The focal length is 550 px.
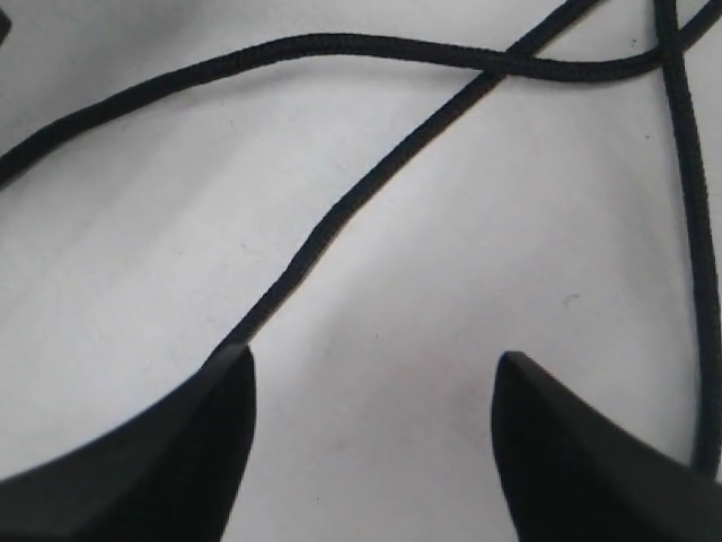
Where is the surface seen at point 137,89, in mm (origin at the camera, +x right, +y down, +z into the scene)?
(-75, -54, 189)

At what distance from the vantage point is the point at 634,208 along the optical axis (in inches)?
7.29

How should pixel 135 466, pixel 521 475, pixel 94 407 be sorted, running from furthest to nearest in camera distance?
pixel 94 407 → pixel 521 475 → pixel 135 466

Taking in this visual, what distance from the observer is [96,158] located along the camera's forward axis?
191 millimetres

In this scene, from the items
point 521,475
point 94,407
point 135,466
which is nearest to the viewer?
point 135,466

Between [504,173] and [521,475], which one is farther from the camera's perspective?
[504,173]

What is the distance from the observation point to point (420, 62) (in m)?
0.19

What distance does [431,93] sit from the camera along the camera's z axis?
19.0cm

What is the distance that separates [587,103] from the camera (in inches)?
7.44

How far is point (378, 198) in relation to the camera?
188mm

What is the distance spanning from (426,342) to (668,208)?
91 mm

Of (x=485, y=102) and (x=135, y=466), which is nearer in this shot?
(x=135, y=466)

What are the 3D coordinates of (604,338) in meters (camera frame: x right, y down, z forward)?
(0.079, 0.029, 0.181)

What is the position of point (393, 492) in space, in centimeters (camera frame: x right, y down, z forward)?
(1.0, 7.7, 17.8)

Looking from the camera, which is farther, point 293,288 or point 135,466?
point 293,288

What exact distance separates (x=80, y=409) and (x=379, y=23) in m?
0.16

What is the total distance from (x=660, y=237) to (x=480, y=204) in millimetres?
59

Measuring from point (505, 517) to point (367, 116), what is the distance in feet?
0.45

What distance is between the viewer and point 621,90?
189 mm

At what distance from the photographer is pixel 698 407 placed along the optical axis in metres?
0.18

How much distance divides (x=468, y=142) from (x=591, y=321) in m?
0.07

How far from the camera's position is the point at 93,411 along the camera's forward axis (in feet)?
0.60

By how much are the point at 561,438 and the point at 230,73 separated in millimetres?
156
